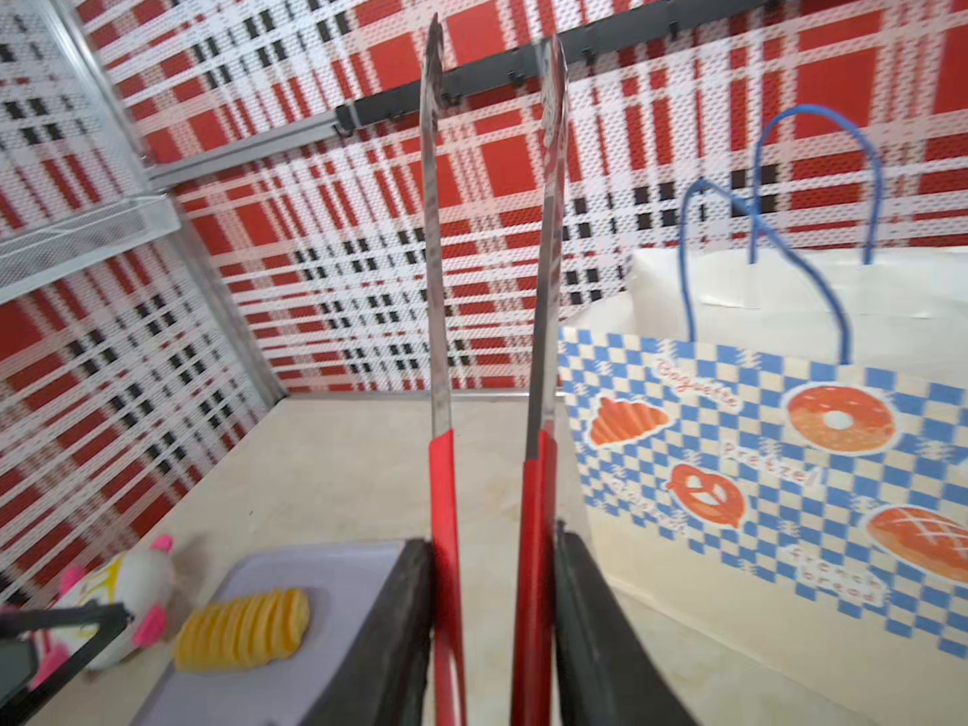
(1) how far is the bag near (872, 519) off the gripper centerline, left or right?
Solution: 21.7 centimeters right
(2) Advance the TCP 6 centimeters along its approach direction: would it remain short of the bag near (872, 519)? (yes/no)
Solution: yes
